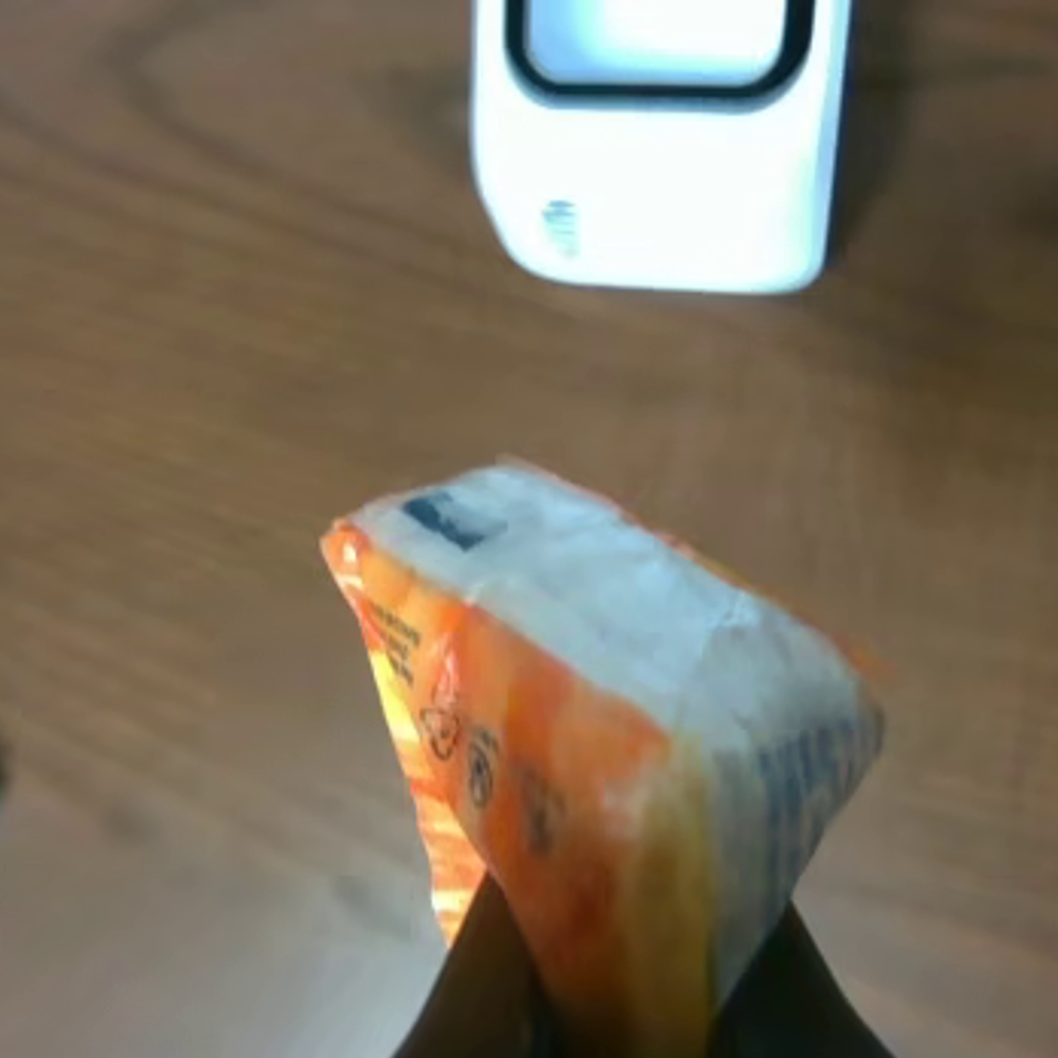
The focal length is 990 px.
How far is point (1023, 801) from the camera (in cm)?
26.1
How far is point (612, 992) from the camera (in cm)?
6.6
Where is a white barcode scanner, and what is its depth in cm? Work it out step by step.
Location: (655, 104)
Opposite edges: (475, 145), (834, 145)
Apparent size = 834 - 475 = 359 px
True size ≈ 8.6 cm
Depth = focal length * true size / apparent size = 990 * 8.6 / 359 = 23.7 cm
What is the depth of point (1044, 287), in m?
0.27
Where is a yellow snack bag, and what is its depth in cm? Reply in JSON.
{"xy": [636, 725], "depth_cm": 6.7}
